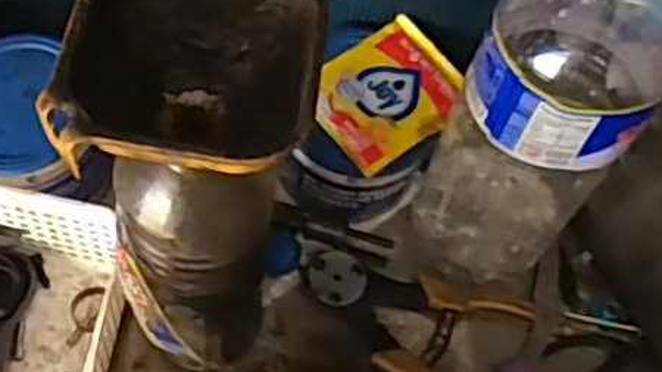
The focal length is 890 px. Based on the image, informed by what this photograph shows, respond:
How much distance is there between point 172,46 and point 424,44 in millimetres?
272

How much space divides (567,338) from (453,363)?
0.07 m

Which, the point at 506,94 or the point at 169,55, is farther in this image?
the point at 506,94

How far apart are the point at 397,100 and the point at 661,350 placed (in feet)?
0.74

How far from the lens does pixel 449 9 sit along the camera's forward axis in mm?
579

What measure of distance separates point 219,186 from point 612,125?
0.19 metres

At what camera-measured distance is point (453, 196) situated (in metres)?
0.64

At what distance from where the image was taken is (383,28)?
1.964 ft

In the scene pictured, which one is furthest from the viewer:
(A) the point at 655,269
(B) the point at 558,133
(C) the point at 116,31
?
(A) the point at 655,269

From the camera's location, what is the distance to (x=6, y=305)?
57.7 centimetres

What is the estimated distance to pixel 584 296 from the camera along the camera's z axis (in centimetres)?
64.8

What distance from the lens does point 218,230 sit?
394 millimetres

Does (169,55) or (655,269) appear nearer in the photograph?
(169,55)

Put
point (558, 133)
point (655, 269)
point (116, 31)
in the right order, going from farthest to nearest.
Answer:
point (655, 269) → point (558, 133) → point (116, 31)

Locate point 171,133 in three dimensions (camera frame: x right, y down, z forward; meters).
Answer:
(-0.065, -0.022, 0.358)

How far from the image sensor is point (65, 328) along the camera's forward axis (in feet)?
1.90

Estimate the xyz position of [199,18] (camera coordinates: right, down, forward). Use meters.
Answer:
(-0.053, -0.068, 0.354)

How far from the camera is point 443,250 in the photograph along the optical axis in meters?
0.63

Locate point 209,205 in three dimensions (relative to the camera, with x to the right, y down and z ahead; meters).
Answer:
(-0.053, 0.008, 0.385)

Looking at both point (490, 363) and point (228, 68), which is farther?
point (490, 363)

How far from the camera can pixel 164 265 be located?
42.7 centimetres

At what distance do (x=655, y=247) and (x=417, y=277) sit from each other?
14.6 centimetres

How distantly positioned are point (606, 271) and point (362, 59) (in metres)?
0.22
